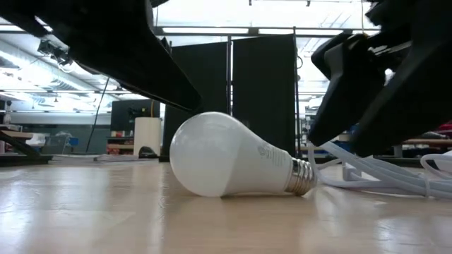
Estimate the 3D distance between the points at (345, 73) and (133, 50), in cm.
14.9
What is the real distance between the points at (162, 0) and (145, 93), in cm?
9.4
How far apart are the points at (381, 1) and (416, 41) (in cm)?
6.6
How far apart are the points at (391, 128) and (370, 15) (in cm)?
9.9
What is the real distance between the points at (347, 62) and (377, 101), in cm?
6.6
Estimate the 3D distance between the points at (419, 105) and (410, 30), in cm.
6.3
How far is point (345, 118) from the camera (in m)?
0.168
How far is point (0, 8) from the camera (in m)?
0.090
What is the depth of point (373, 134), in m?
0.114
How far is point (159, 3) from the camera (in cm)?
22.3
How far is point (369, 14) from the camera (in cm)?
16.6
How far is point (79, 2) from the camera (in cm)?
12.4
